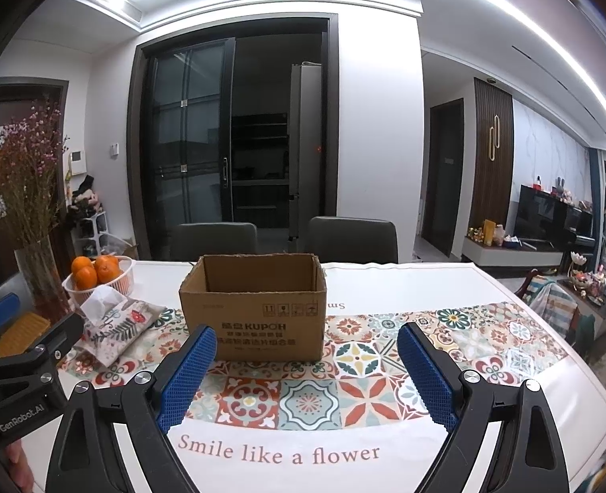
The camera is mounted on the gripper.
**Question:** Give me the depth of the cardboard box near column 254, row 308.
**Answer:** ~13.8in

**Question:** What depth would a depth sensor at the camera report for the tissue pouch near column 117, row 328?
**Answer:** ~14.5in

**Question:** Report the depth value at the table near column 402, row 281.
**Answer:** ~27.3in

